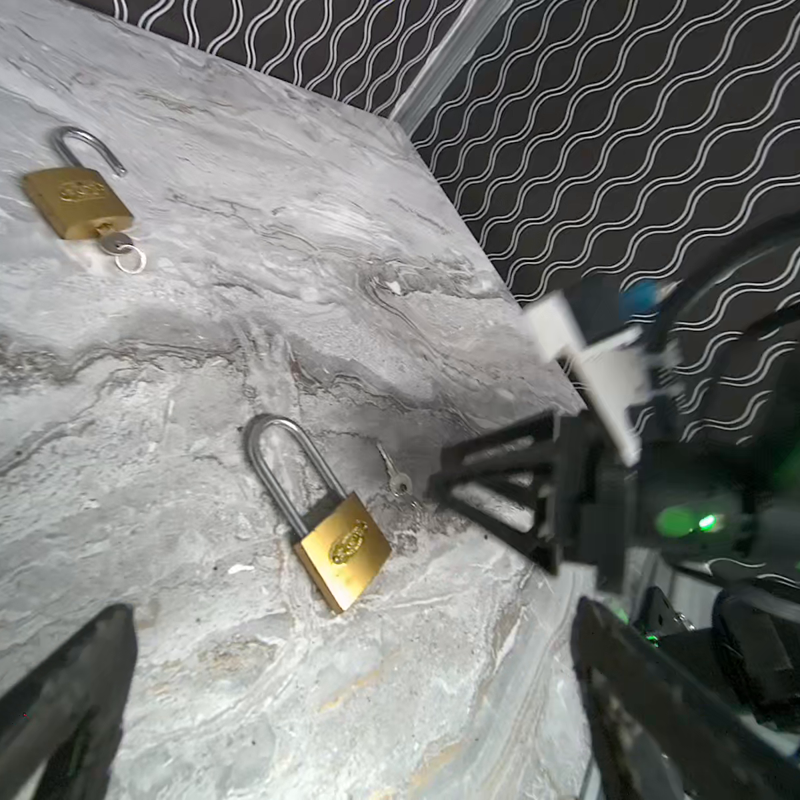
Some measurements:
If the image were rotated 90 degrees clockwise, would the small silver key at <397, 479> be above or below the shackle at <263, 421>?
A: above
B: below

B

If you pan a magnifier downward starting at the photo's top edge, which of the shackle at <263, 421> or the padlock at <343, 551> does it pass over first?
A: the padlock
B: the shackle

B

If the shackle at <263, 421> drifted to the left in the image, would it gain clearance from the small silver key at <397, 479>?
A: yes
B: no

A

